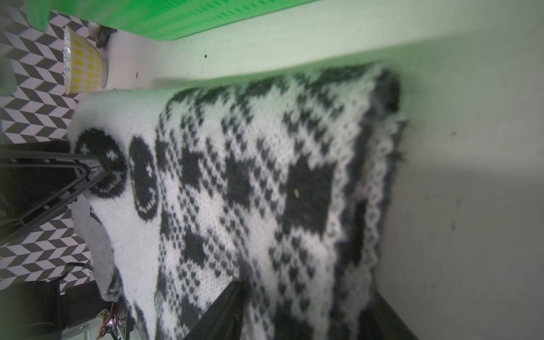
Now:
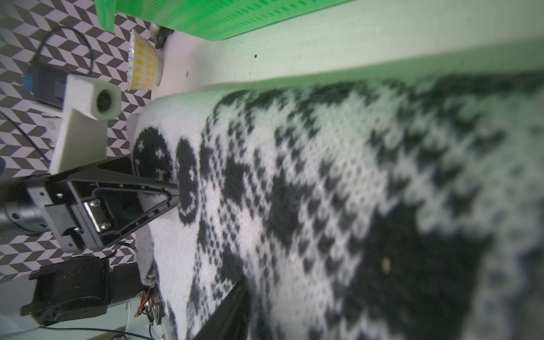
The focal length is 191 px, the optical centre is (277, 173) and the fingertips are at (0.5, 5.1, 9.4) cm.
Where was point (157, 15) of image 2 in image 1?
[97, 15]
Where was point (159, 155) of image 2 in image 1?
[111, 157]
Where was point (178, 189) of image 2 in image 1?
[134, 187]
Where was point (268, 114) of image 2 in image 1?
[215, 108]
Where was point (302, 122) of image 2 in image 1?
[240, 112]
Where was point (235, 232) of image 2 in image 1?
[194, 213]
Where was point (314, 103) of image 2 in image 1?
[248, 96]
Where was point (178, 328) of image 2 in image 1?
[147, 322]
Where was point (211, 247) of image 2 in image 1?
[174, 233]
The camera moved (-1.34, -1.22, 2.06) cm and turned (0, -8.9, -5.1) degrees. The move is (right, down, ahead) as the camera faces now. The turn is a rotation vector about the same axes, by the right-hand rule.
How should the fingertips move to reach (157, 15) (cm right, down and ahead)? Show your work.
In image 1: (97, 15)
Lens distortion: small
With the camera's turn undone = (97, 15) rotated by (0, 8.9, 5.1) degrees = (159, 21)
Shift in y = 21 - 15 = 6 px, too small to triangulate
Estimated depth ≈ 16.4 cm
Right of the camera ≈ -10.4 cm
Down from the camera ≈ -12.7 cm
Offset = (right, down, depth) - fingertips = (-10.4, -12.7, 16.4) - (0.5, 5.1, 9.4) = (-10.9, -17.8, 7.0) cm
Would the fingertips close on that exact spot? no
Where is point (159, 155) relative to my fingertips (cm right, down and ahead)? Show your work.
In image 1: (111, 157)
Lens distortion: small
With the camera's turn undone = (111, 157) rotated by (0, 8.9, 5.1) degrees = (159, 147)
Shift in y = 147 - 155 = -8 px, too small to triangulate
Estimated depth ≈ 18.4 cm
Right of the camera = (x - centre x) × depth / focal length = (159 - 277) × 18.4 / 191 = -11.4 cm
Down from the camera = (y - centre y) × depth / focal length = (155 - 173) × 18.4 / 191 = -1.7 cm
Offset = (right, down, depth) - fingertips = (-11.4, -1.7, 18.4) - (0.5, 5.1, 9.4) = (-11.9, -6.8, 9.0) cm
Would the fingertips close on that exact spot? no
